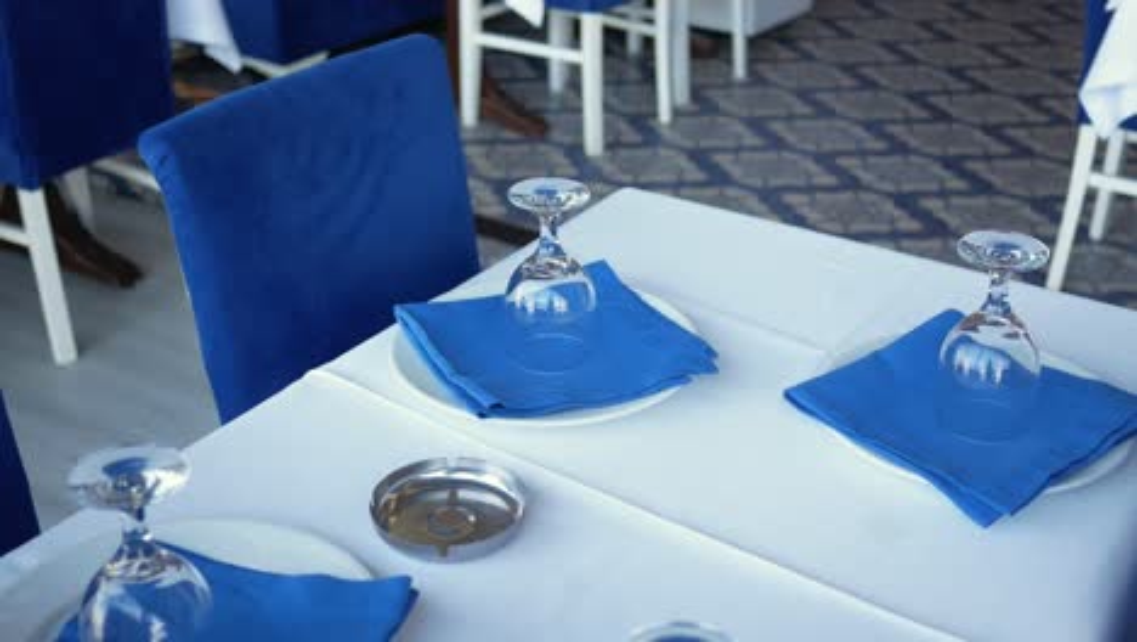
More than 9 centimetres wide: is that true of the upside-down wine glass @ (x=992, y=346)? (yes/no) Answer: no
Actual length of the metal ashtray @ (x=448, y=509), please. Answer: Maybe 10.8 centimetres.
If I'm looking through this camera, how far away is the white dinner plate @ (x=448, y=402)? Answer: That's 164.3 centimetres.
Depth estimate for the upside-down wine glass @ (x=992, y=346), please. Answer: About 162.5 centimetres from the camera.
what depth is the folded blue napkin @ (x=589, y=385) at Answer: Maybe 165.1 centimetres.
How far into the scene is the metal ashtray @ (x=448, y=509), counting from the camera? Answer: Approximately 153.1 centimetres.
